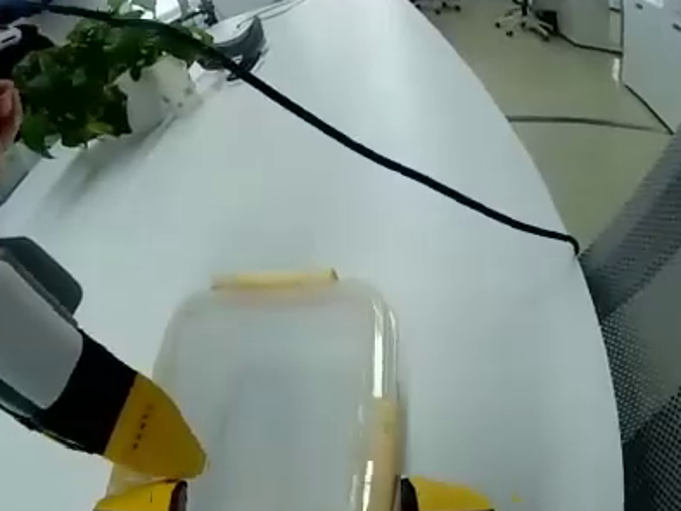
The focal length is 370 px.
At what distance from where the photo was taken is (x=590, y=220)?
4.030 ft

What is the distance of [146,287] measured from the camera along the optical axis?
0.29m

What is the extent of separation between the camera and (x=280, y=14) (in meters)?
1.05

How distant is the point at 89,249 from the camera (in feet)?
1.22

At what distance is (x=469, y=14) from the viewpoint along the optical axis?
128.14 inches

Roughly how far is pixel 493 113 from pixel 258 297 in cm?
31.2

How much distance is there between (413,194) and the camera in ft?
0.96

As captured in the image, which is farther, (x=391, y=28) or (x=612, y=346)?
(x=391, y=28)

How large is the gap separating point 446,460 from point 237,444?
0.12 m

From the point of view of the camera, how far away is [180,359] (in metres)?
0.23

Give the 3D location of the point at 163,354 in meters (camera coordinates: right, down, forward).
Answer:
(-0.131, 0.071, 0.242)

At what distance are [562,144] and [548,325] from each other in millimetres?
1799

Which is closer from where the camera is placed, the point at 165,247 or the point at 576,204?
the point at 165,247

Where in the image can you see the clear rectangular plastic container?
[275, 480]

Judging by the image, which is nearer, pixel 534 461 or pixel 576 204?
pixel 534 461

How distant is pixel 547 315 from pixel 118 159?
0.64m

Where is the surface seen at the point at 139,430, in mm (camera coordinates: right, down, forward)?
(-48, 41, 71)

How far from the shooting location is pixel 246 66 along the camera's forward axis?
63.7 cm
